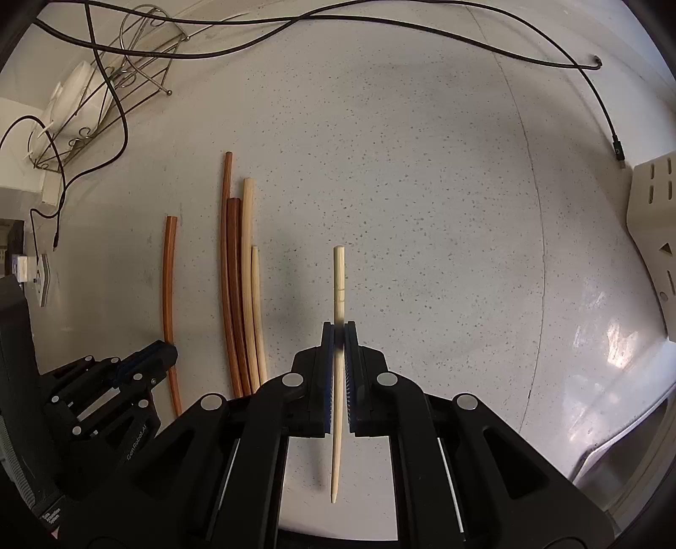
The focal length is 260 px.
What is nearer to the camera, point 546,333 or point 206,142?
point 546,333

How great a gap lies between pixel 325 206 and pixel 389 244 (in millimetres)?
43

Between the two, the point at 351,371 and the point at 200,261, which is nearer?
the point at 351,371

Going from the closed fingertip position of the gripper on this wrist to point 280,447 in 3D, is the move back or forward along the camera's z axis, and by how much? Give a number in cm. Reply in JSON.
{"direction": "back", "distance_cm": 7.3}

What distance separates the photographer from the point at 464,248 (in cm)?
13.7

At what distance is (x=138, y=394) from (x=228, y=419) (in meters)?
0.101

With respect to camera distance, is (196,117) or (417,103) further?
(196,117)

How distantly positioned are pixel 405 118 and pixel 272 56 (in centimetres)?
12.4

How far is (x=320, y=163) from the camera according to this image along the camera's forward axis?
0.150 meters

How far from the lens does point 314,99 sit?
15.0 cm

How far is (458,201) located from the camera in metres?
0.136

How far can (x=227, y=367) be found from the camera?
6.48 inches

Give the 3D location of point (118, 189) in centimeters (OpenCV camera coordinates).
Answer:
(-22.1, -7.9, 18.5)

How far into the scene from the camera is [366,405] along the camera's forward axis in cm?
7.1

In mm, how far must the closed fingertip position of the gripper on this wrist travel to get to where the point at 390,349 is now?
37

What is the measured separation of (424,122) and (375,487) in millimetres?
267

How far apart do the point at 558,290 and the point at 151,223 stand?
311mm

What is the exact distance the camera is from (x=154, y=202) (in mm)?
174

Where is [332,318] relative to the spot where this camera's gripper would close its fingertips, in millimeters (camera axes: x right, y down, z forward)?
(-3, -6, 21)

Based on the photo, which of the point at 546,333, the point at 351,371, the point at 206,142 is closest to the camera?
the point at 351,371

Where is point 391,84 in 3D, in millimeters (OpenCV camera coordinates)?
(38, -123, 140)

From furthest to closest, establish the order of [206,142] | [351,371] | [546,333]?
1. [206,142]
2. [546,333]
3. [351,371]

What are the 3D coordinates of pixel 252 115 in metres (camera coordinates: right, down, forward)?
(-0.060, -0.109, 0.157)

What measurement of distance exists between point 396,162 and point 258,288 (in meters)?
0.113

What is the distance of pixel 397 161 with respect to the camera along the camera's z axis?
142mm

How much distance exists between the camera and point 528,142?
0.411 feet

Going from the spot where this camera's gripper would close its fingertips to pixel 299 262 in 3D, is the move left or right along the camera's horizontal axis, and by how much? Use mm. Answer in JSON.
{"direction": "left", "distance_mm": 23}
